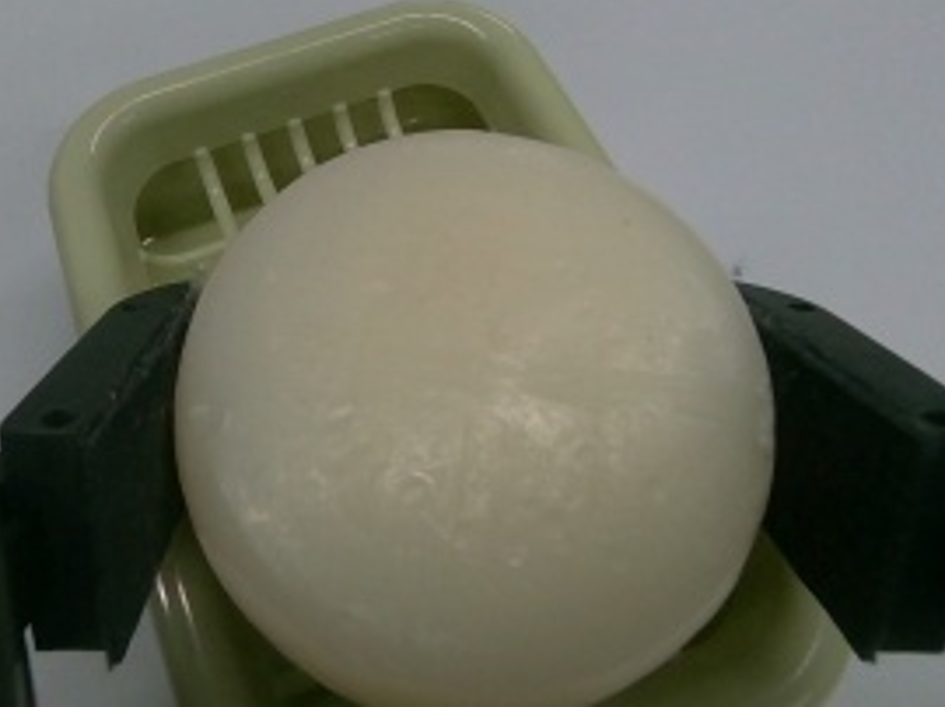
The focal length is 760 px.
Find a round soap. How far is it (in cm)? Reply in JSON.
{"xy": [474, 418], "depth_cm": 6.5}
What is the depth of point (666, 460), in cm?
6.6
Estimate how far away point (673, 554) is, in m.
0.065
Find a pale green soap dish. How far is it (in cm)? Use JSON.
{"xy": [187, 148], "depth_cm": 13.1}
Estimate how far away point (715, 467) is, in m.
0.068
